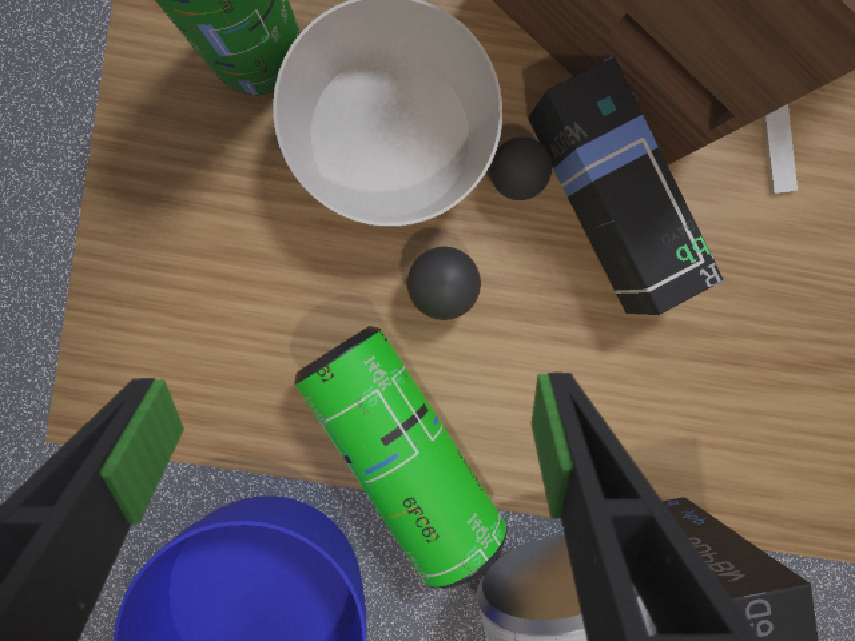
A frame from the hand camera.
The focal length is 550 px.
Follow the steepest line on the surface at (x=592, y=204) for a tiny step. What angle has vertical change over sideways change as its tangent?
90 degrees
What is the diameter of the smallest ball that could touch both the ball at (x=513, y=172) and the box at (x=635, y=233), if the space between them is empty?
0.5 centimetres
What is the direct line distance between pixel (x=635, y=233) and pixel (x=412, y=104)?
14.0 centimetres
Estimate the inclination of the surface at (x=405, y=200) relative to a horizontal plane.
0 degrees
